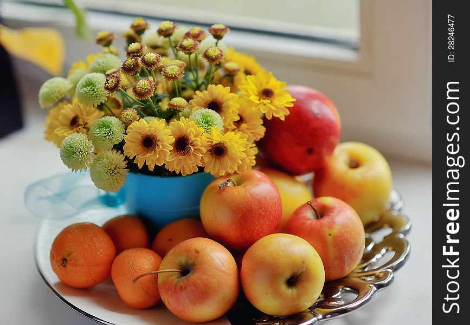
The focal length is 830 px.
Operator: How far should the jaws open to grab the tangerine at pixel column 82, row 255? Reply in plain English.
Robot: About 57 mm.
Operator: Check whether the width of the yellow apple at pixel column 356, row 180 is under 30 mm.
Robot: No
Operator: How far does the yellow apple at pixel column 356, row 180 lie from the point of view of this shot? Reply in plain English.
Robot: The depth is 824 mm.
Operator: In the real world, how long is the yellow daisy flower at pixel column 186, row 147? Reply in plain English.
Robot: 49 mm or so.
